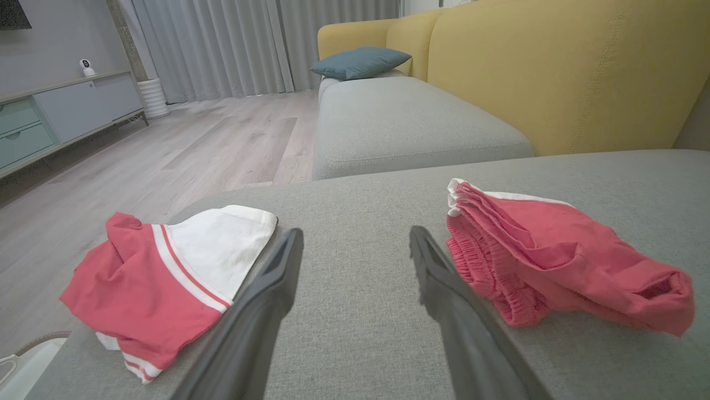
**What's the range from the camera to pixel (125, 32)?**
The distance from the camera to pixel (125, 32) is 252.5 centimetres.

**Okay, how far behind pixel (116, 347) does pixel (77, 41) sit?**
The additional distance from the camera to pixel (77, 41), beyond pixel (116, 347), is 194.7 centimetres.

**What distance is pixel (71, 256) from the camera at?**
The camera sees pixel (71, 256) at a depth of 96.7 centimetres.

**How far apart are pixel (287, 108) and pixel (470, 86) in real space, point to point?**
The 3D distance between pixel (287, 108) and pixel (470, 86) comes to 213.1 centimetres.

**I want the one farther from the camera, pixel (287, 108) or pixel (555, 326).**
For pixel (287, 108) versus pixel (555, 326), the deeper object is pixel (287, 108).

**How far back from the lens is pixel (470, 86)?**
Looking through the camera, pixel (470, 86) is about 104.0 centimetres away.

